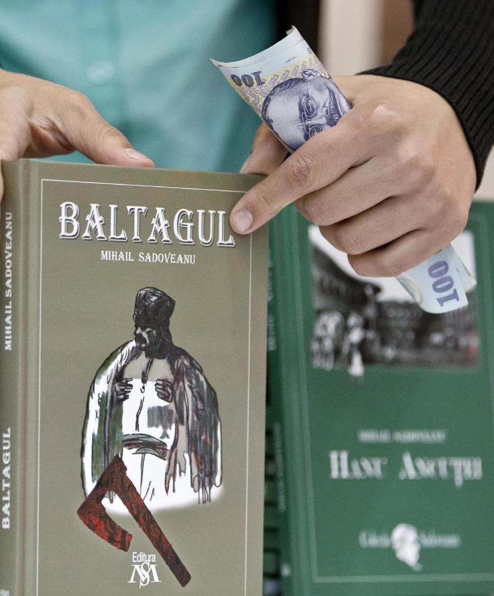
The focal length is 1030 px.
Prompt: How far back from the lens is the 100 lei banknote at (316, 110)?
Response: 44.4 centimetres

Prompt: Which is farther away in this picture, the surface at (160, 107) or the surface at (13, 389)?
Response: the surface at (160, 107)

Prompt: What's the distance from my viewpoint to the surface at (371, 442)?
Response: 55.3 centimetres

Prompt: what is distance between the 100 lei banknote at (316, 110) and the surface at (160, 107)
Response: 16.7 centimetres

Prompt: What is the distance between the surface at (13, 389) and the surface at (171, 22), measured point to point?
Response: 24.8 centimetres

